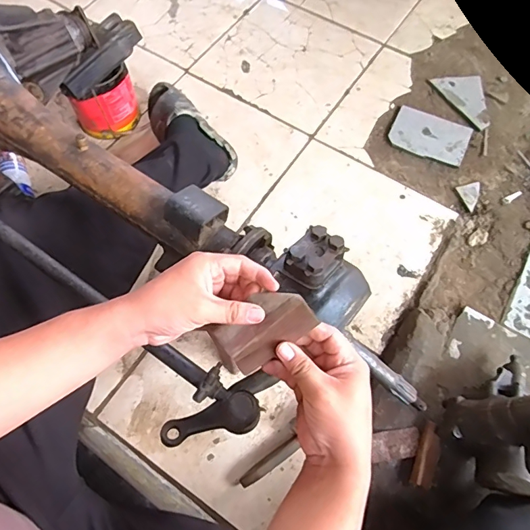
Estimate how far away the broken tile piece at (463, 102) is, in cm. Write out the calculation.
Opposite edges: (430, 79), (482, 131)
True span: about 19.5 cm
Apparent span = sqrt((482 - 430)^2 + (131 - 79)^2) = 74 px
Focal length: about 420 px
Distance = focal length * true span / apparent span = 420 * 19.5 / 74 = 110.7 cm
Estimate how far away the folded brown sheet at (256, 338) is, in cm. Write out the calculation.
Opposite edges: (219, 358), (304, 299)
True span: about 10.5 cm
Apparent span = sqrt((304 - 219)^2 + (358 - 299)^2) = 103 px
Distance = focal length * true span / apparent span = 420 * 10.5 / 103 = 42.8 cm
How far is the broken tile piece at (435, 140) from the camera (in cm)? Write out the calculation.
Opposite edges: (392, 123), (467, 149)
True span: about 20.1 cm
Apparent span = sqrt((467 - 392)^2 + (149 - 123)^2) = 79 px
Distance = focal length * true span / apparent span = 420 * 20.1 / 79 = 106.9 cm
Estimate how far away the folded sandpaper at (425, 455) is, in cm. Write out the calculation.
Opposite edges: (434, 423), (418, 487)
True span: about 11.6 cm
Apparent span = sqrt((434 - 418)^2 + (487 - 423)^2) = 66 px
Distance = focal length * true span / apparent span = 420 * 11.6 / 66 = 73.8 cm
